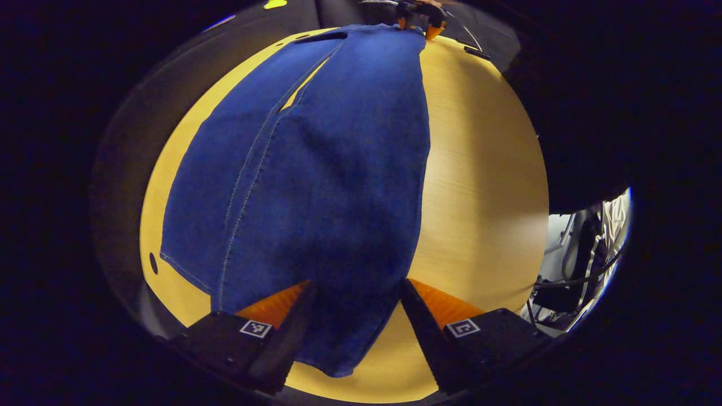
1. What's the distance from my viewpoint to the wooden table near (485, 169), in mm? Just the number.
176
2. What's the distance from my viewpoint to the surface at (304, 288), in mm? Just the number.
134
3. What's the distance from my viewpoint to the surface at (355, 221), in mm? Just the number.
172
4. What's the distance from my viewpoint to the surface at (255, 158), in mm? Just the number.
191
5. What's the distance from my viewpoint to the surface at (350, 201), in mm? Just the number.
176
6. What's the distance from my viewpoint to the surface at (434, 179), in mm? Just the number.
178
